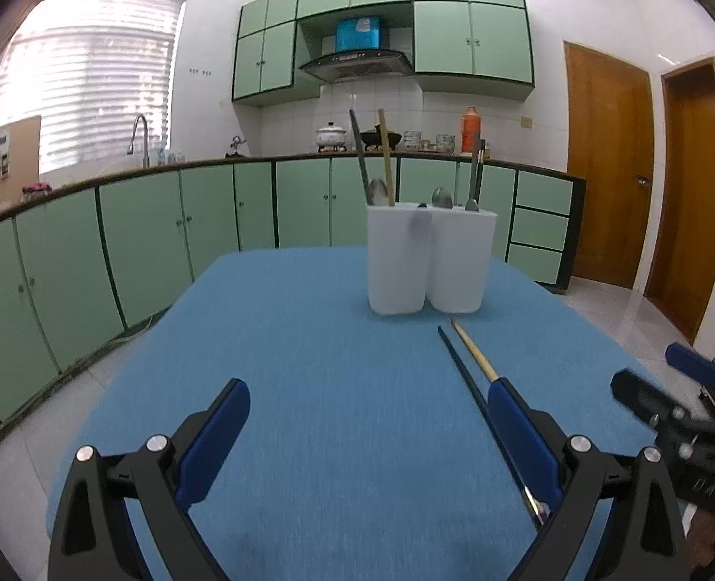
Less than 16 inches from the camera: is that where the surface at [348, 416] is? Yes
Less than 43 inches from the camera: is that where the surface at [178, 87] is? No
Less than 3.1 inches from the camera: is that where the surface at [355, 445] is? No
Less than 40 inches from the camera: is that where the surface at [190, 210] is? No
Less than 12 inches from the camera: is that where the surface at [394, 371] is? Yes
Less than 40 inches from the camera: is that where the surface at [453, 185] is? No
